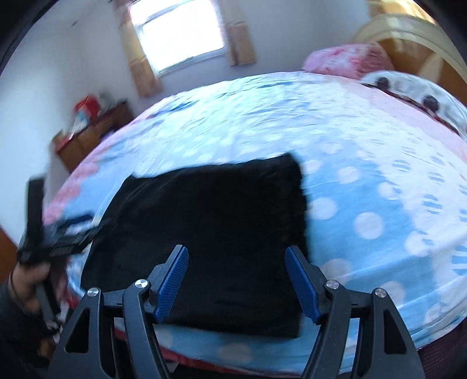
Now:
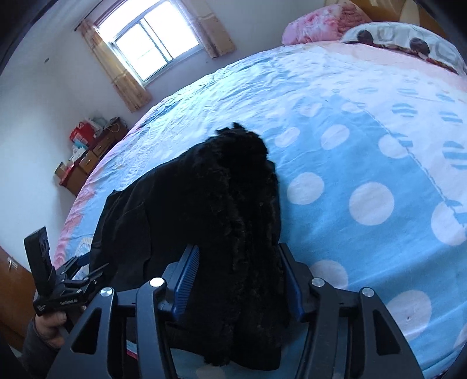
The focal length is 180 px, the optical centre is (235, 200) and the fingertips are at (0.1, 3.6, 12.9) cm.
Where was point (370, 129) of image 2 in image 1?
[374, 175]
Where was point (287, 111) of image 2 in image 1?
[310, 144]
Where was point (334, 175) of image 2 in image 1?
[345, 202]
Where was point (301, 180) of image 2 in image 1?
[320, 202]
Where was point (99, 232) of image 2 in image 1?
[117, 208]
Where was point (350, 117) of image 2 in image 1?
[362, 163]
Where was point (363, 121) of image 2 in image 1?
[370, 168]
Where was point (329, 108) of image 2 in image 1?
[346, 151]
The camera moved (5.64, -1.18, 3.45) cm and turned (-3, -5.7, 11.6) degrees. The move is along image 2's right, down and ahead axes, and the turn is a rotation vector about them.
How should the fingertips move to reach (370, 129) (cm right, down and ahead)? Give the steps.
Same point in image 1: (374, 175)
Lens distortion: too large to triangulate
Estimated depth ≈ 11.3 cm
Right of the camera ≈ 11.6 cm
Down from the camera ≈ -6.1 cm
Offset = (right, down, depth) − fingertips = (11.6, -6.1, 11.3) − (0.1, 3.6, 12.9) = (11.5, -9.7, -1.6) cm
Between the fingers? no
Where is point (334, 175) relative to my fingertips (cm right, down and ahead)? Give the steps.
Same point in image 1: (345, 202)
Lens distortion: too large to triangulate
Estimated depth ≈ 11.7 cm
Right of the camera ≈ 7.3 cm
Down from the camera ≈ -1.8 cm
Offset = (right, down, depth) − fingertips = (7.3, -1.8, 11.7) − (0.1, 3.6, 12.9) = (7.2, -5.4, -1.2) cm
Between the fingers? no
